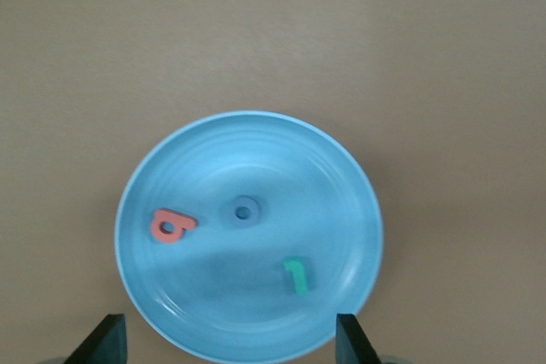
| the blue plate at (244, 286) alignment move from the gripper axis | 0.2 centimetres right, 2.9 centimetres down. |
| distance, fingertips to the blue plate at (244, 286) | 12.4 centimetres. |
